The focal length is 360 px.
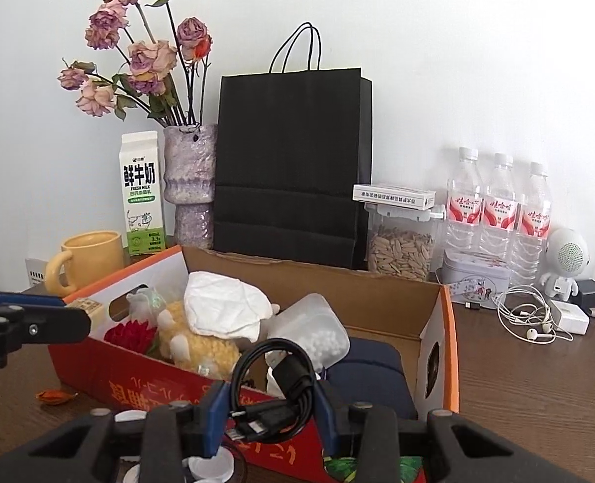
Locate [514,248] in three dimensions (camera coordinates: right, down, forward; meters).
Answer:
(0.355, -0.002, 0.528)

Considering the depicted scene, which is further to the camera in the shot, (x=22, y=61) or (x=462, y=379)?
(x=22, y=61)

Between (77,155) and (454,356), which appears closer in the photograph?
(454,356)

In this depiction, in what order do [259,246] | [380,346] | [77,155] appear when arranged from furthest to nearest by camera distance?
[77,155], [259,246], [380,346]

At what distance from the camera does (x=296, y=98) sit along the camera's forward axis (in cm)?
54.9

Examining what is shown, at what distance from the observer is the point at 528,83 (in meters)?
0.495

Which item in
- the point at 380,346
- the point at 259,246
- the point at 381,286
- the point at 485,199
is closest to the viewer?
the point at 380,346

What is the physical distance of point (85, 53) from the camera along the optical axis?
804 millimetres

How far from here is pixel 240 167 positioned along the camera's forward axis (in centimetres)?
60.6

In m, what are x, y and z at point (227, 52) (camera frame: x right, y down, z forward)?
(-0.133, -0.393, 0.671)

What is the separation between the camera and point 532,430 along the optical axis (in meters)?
0.237

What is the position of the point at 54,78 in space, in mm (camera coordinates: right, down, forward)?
(-719, -541, 867)

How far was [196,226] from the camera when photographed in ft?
2.202

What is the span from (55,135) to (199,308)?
97.9 centimetres

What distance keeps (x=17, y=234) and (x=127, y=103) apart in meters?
0.937

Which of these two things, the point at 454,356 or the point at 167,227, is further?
the point at 167,227

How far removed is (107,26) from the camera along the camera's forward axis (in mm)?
472

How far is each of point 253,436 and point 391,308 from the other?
288mm

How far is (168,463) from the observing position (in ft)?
0.190

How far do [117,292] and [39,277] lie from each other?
1.073 meters

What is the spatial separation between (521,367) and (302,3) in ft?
2.253

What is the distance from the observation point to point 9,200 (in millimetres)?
1092

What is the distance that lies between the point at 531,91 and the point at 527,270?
30.8 centimetres
